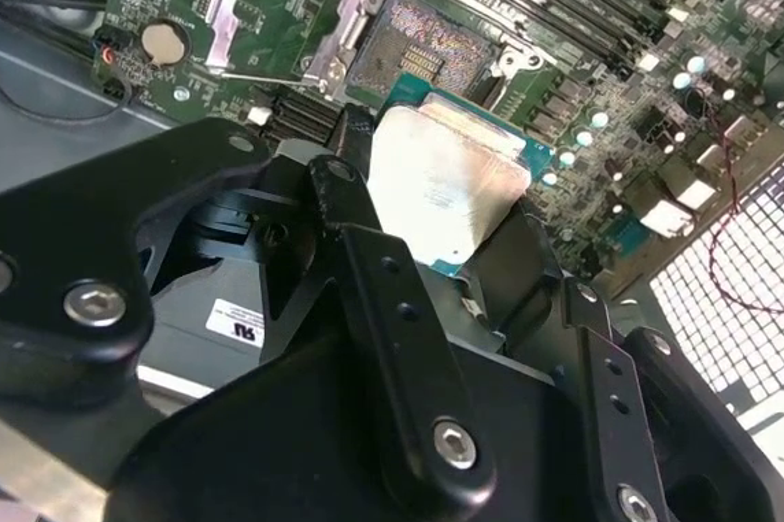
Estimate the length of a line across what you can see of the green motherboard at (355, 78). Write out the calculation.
Physical size ~ 33.1 cm
Edge pixels: (99, 78), (764, 78)
Size in pixels = 764 - 99 = 665 px
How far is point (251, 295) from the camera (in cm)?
23.1
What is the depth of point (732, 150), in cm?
27.0
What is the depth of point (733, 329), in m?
0.239
